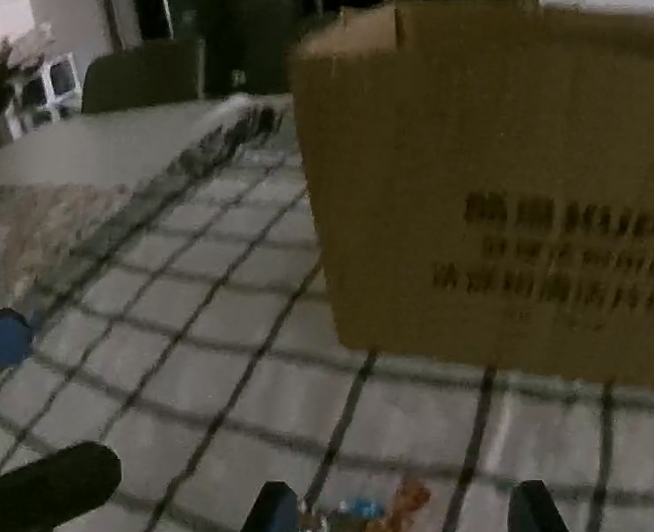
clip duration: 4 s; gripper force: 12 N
Input: What is the distance between the camera and the spot at pixel (481, 385) in inches? Reply in plain English.
Output: Close to 9.3 inches.
Input: Let me know whether the box at (580, 182) is farther from the camera than 5 inches.
Output: Yes.
Input: What's the distance to the spot at pixel (548, 348) from the camera position in inches? Reply in plain English.
Output: Its depth is about 8.7 inches.
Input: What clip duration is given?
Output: The clip duration is given as 4 s.
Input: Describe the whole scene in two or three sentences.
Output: A large brown cardboard box stands on a light cloth-like surface crossed by dark grid lines, with dark gripper parts and a small blue and orange-brown item at the bottom edge. On the left there is a pale flat surface, with a dark chair-like shape and a white-framed object behind it. The image is dim and somewhat blurry.
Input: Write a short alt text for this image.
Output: A cardboard box on a pale surface with a dark grid pattern, seen from a gripper camera.
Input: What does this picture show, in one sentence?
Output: A brown cardboard box with dark printed characters sits on a pale surface covered in a dark grid pattern, with dark gripper tips along the bottom edge.
